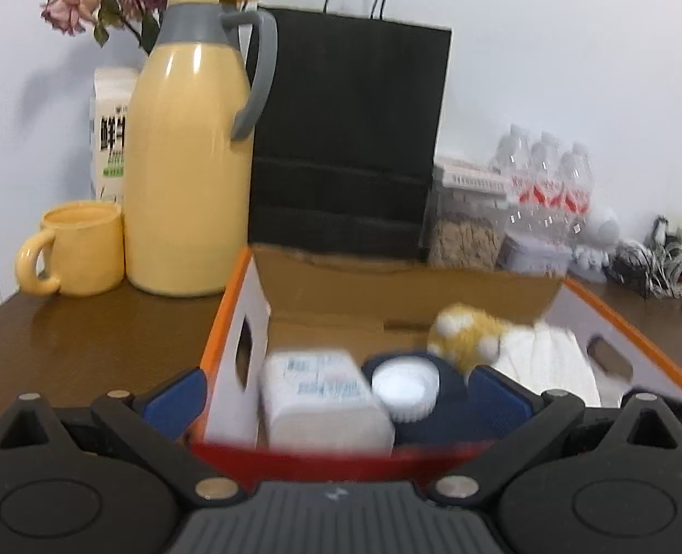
nearer to lens (the white crumpled tissue at pixel (555, 363) / the black paper bag at pixel (347, 132)) = the white crumpled tissue
camera distance difference the yellow mug at pixel (77, 253) vs the white jar lid at pixel (405, 384) = 10 cm
nearer of the tissue pack at pixel (319, 395) and the yellow thermos at pixel (187, 159) = the tissue pack
farther from lens, pixel (498, 59) or the brown table at pixel (66, 335) = pixel (498, 59)
nearest pick (pixel (95, 55), pixel (253, 416)) = pixel (253, 416)
